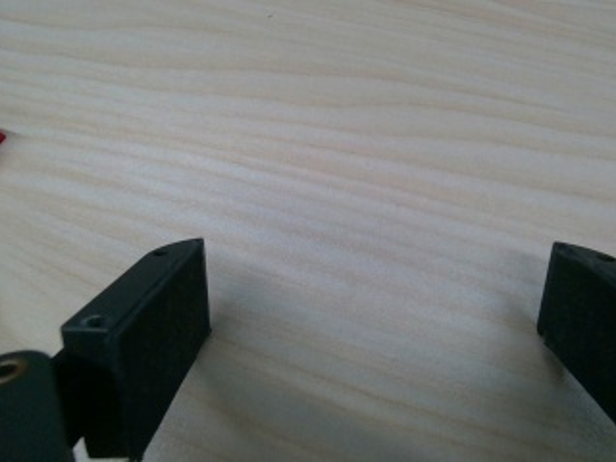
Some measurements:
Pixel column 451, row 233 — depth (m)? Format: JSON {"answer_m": 0.111}
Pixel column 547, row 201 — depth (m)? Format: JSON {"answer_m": 0.115}
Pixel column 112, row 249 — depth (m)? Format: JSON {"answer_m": 0.114}
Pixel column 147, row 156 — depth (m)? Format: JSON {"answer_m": 0.129}
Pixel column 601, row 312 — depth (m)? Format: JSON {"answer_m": 0.068}
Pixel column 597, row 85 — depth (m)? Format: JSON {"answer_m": 0.136}
